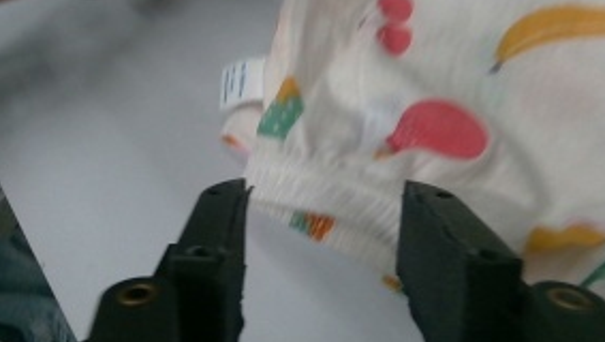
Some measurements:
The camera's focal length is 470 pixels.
Work out how far the surface at (137,20) is from the camera's viewpoint.
A: 17 centimeters
B: 10 centimeters
C: 28 centimeters
C
Based on this photo, what's the distance between the surface at (159,22) and the surface at (137,20)?
A: 2 centimeters
B: 3 centimeters
A
ok so the surface at (95,99) and the surface at (390,281), which one is further away from the camera in this shot
A: the surface at (95,99)
B: the surface at (390,281)
A
I want to know how far the surface at (390,281) is from the surface at (95,99).
A: 20 centimeters
B: 11 centimeters
A
How far does the surface at (63,35) lie from the point of view of this shot?
A: 19 centimeters
B: 30 centimeters
C: 49 centimeters
B
closer one? the surface at (16,92) / the surface at (142,253)
A: the surface at (142,253)
B: the surface at (16,92)
A
